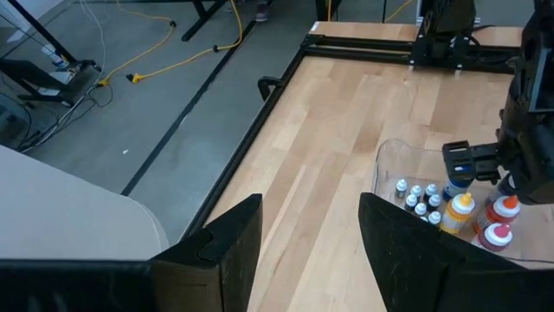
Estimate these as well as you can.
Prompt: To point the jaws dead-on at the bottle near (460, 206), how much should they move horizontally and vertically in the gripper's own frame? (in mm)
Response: Right: 267 mm; down: 160 mm.

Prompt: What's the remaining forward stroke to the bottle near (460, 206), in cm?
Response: Approx. 28.1 cm.

